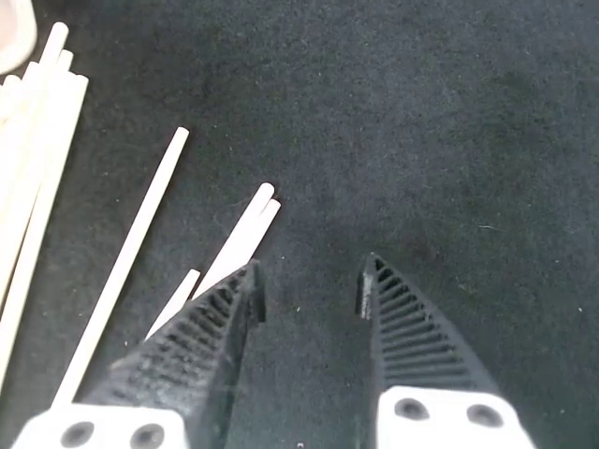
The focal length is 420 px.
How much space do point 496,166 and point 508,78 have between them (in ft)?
0.126

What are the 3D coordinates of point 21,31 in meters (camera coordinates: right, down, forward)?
(-0.112, -0.077, 0.174)

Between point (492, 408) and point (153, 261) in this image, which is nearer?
point (492, 408)

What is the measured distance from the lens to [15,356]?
159 millimetres

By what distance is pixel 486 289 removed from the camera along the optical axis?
15.9 centimetres

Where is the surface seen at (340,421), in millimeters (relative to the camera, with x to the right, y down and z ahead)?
(16, 73, 153)

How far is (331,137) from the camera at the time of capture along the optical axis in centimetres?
17.2

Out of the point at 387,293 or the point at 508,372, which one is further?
the point at 508,372

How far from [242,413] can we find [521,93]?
0.165m

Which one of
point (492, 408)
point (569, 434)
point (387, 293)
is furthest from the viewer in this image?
point (569, 434)

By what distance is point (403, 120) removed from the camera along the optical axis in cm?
17.2

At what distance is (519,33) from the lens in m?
0.178

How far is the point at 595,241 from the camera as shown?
16.1cm

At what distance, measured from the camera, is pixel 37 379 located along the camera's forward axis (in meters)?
0.158

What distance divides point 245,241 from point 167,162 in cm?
4.5

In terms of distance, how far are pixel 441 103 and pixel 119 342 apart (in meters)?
0.156

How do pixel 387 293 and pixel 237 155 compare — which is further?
pixel 237 155

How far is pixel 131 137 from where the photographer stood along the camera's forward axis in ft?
0.570

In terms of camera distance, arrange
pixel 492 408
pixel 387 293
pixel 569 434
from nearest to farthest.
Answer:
pixel 492 408 → pixel 387 293 → pixel 569 434

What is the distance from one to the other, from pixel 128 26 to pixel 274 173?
0.299 ft

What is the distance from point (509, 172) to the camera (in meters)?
0.167

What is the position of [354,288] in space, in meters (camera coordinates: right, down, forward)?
(0.023, 0.026, 0.161)
